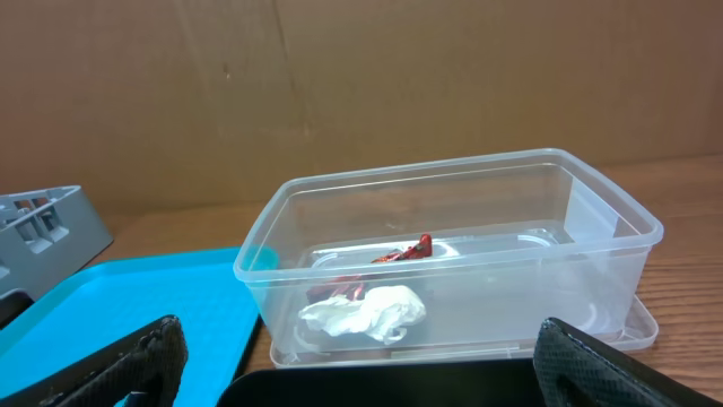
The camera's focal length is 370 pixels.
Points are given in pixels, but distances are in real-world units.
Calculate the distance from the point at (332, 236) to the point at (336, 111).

Estimated: 0.226 metres.

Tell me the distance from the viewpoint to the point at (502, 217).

It's roughly 0.438 metres from the lens.

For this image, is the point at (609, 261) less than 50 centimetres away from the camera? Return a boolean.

true

